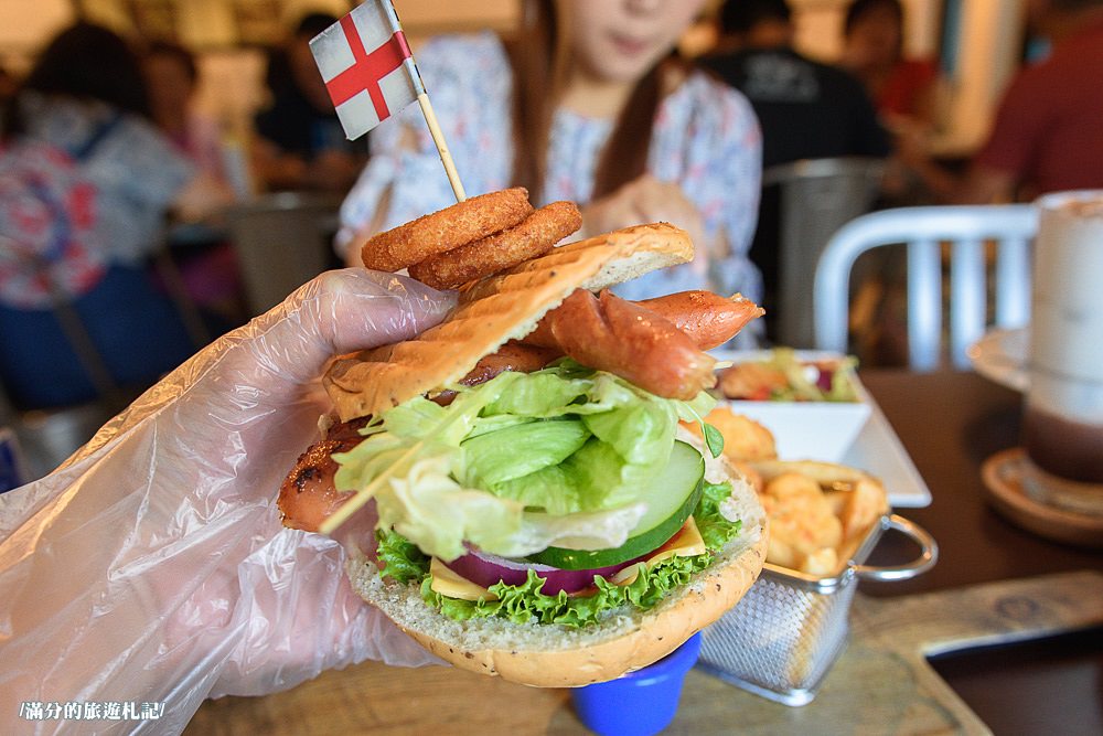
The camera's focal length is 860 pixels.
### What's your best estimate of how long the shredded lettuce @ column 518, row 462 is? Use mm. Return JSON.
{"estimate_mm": 107}

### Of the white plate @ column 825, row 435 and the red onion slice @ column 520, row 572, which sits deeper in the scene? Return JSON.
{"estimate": "white plate"}

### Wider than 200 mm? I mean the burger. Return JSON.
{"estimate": false}

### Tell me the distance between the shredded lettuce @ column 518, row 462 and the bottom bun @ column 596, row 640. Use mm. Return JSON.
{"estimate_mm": 53}

